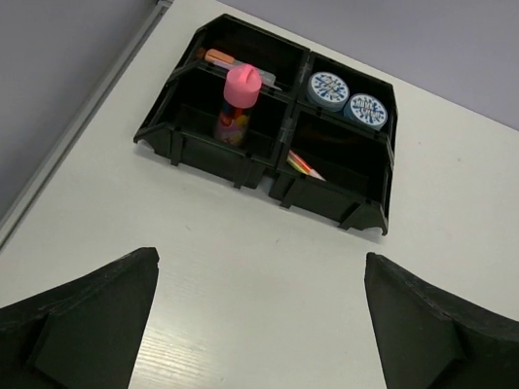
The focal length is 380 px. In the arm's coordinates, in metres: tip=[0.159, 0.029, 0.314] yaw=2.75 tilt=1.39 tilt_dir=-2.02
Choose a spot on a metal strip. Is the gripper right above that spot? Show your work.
Metal strip: pixel (33, 188)
Going straight down, the gripper lands at: (187, 363)
Offset right in the image: about -0.206 m
Offset up in the image: about 0.189 m
Image right, in the arm's axes = (cos(yaw), sin(yaw)) = (cos(2.75), sin(2.75)) = (-0.924, 0.382)
Image up, in the arm's axes = (-sin(yaw), cos(yaw)) = (-0.382, -0.924)
Move = offset right * image right + offset up * image up = -0.206 * (-0.924, 0.382) + 0.189 * (-0.382, -0.924) = (0.118, -0.253) m
Target = tip + move = (0.159, 0.029) + (0.118, -0.253) = (0.277, -0.224) m
Length of the move = sqrt(0.118^2 + (-0.253)^2) = 0.279 m
Lined up (within 0.02 m)? 0.279 >= 0.02, so no
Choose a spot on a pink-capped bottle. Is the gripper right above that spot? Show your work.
Pink-capped bottle: pixel (242, 85)
Going straight down, the gripper lands at: (187, 363)
Offset right in the image: about 0.017 m
Offset up in the image: about 0.291 m
Image right, in the arm's axes = (cos(yaw), sin(yaw)) = (cos(2.75), sin(2.75)) = (-0.924, 0.382)
Image up, in the arm's axes = (-sin(yaw), cos(yaw)) = (-0.382, -0.924)
Move = offset right * image right + offset up * image up = 0.017 * (-0.924, 0.382) + 0.291 * (-0.382, -0.924) = (-0.127, -0.262) m
Target = tip + move = (0.159, 0.029) + (-0.127, -0.262) = (0.032, -0.233) m
Length of the move = sqrt((-0.127)^2 + (-0.262)^2) = 0.291 m
Lined up (within 0.02 m)? 0.291 >= 0.02, so no
